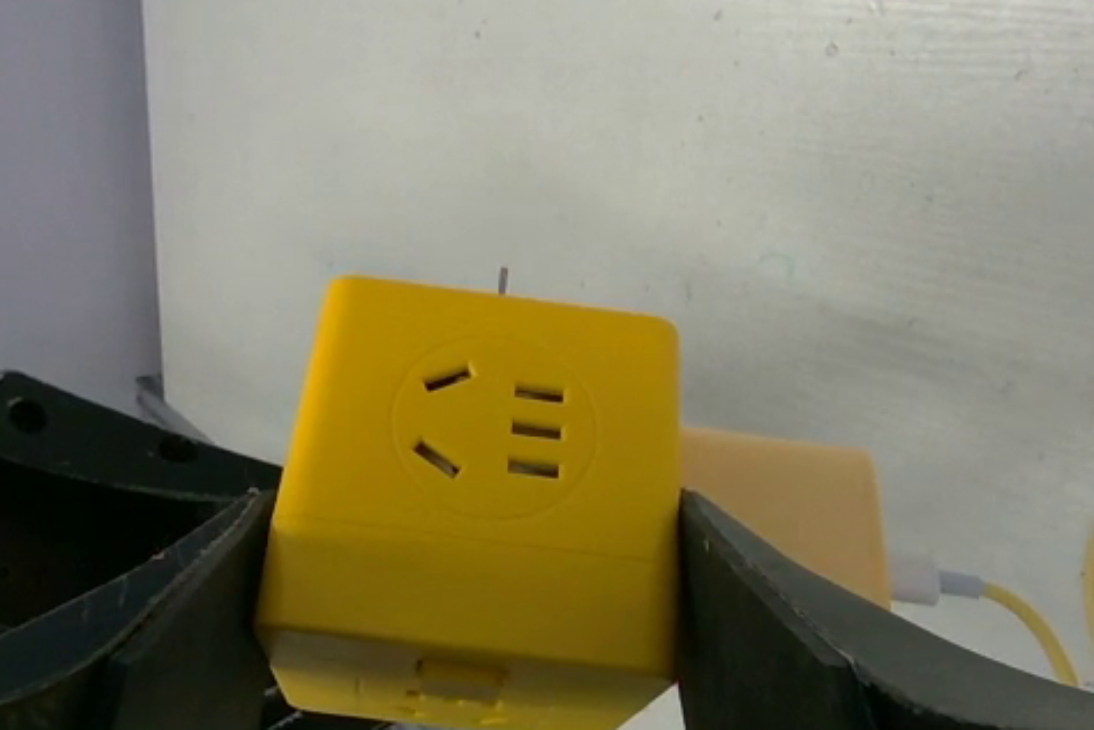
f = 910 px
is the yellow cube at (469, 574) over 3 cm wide Yes.
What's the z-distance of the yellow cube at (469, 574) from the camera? 12.4 cm.
